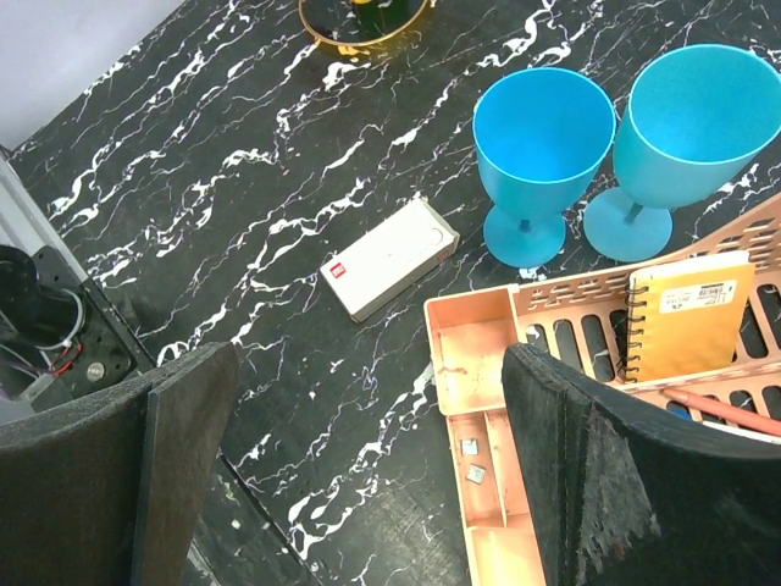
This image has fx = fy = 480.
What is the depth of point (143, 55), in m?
0.610
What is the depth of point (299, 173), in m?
0.512
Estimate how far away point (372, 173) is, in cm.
49.5
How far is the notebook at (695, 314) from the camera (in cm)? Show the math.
Real span ≈ 8.2 cm
Edges: (627, 326), (744, 306)
Span in pixels = sqrt((744 - 627)^2 + (326 - 306)^2) = 119 px
Depth = focal length * real span / span in pixels = 480 * 8.2 / 119 = 33.1 cm
